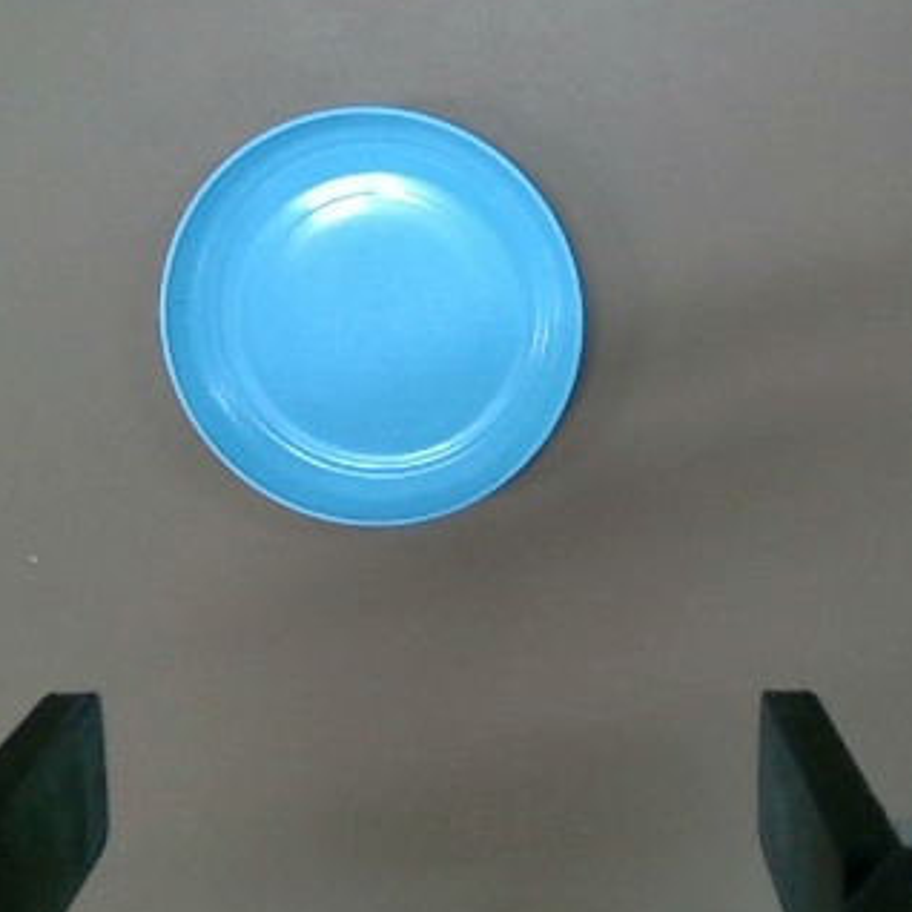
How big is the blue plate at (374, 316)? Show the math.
Physical size ≈ 19.9 cm
Edge pixels: (159, 316), (583, 316)
Apparent size = 583 - 159 = 424 px
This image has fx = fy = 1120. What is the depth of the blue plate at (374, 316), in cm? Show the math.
Distance from the camera = focal length · physical size / apparent size = 1120 · 19.9 / 424 = 52.6 cm
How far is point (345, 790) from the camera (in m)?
0.577
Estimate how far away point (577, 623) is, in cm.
56.0
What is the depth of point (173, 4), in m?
0.524
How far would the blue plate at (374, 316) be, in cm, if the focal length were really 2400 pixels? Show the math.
Distance from the camera = focal length · physical size / apparent size = 2400 · 19.9 / 424 = 112.6 cm
